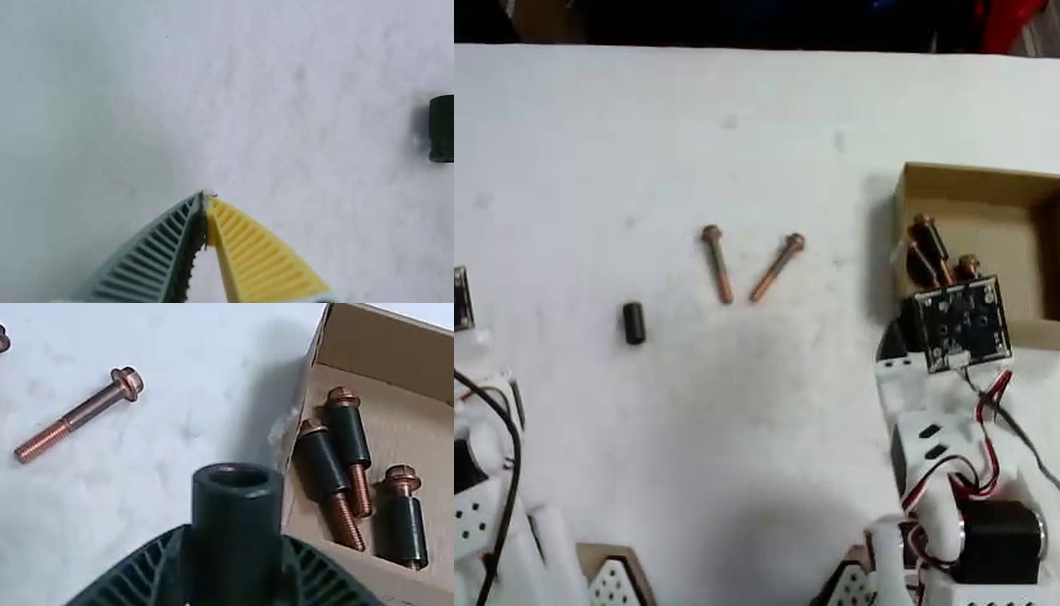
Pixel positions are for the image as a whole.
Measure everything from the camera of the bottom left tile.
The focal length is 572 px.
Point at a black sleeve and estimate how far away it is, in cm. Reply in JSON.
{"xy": [235, 530], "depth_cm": 12.2}
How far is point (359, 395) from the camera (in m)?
0.34
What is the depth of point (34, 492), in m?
0.28
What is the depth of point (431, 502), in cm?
31.3
